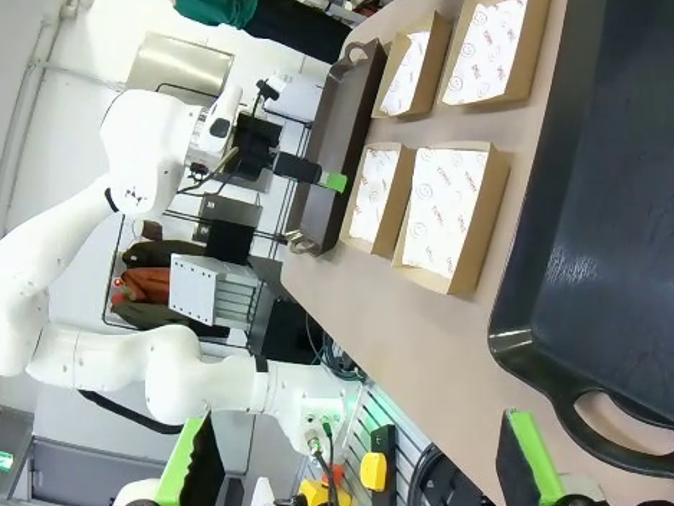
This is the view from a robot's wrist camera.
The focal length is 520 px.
(1) Find the depth of point (102,33). (in m) Reply in plain English.
Solution: The range from the camera to point (102,33) is 3.79 m.
(2) What is the depth value of point (614,243)? (in m) Reply in plain English.
Solution: Looking through the camera, point (614,243) is about 0.32 m away.
(3) Determine the distance from point (82,0) to point (203,316). (in m) Reply in plain English.
Solution: A string stretched from point (82,0) to point (203,316) would measure 3.33 m.
(4) Between point (82,0) and point (203,316), what's closest to the camera? Reply in plain English.
Solution: Between point (82,0) and point (203,316), the one closer to the camera is point (203,316).
(5) Verify: point (262,329) has smaller depth from the camera than point (109,43). (Y/N)
Solution: Y
